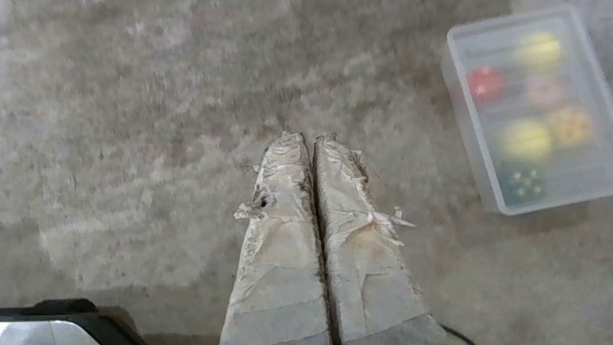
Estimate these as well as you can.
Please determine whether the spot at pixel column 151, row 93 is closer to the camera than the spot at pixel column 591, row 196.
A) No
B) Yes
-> A)
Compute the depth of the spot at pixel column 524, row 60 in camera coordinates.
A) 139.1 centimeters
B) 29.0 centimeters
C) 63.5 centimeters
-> C)
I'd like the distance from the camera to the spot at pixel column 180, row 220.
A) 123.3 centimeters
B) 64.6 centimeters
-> B)
